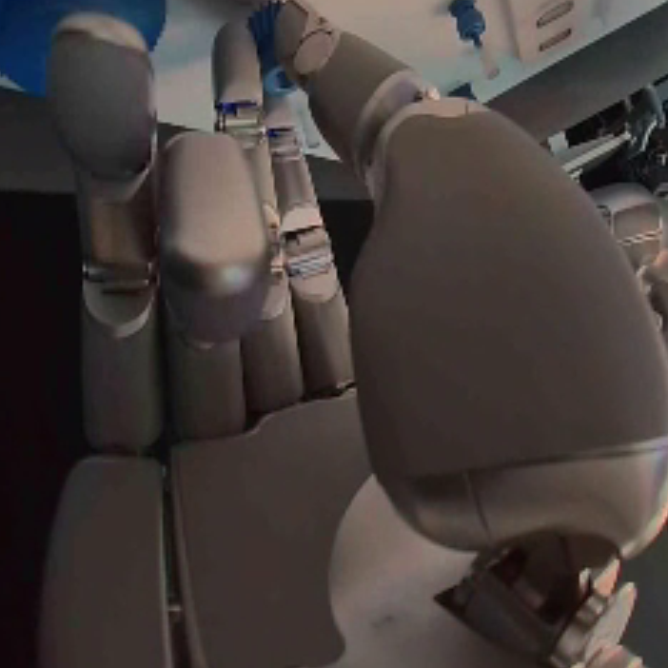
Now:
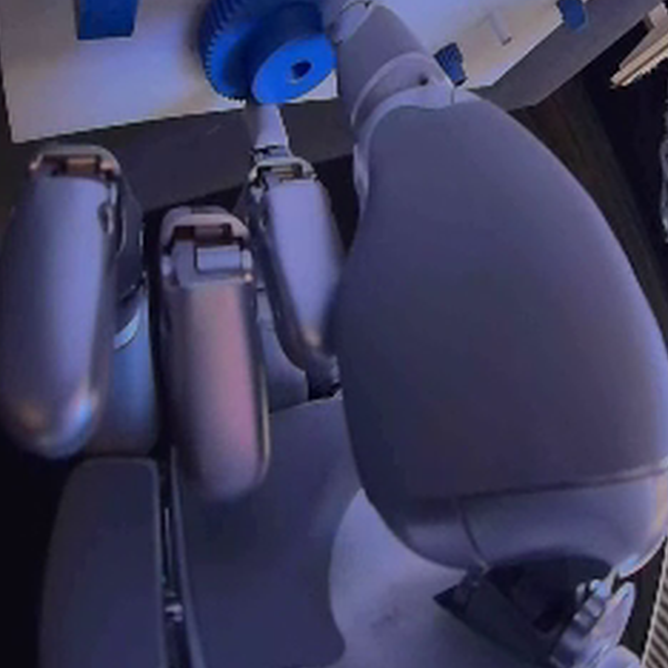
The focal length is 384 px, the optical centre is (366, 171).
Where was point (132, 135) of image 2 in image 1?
out of view
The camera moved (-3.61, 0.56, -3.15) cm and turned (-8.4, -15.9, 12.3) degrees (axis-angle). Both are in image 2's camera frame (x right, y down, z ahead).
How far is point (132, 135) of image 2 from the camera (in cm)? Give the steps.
Same point in image 1: out of view, so can't triangulate
Depth ≈ 15.1 cm
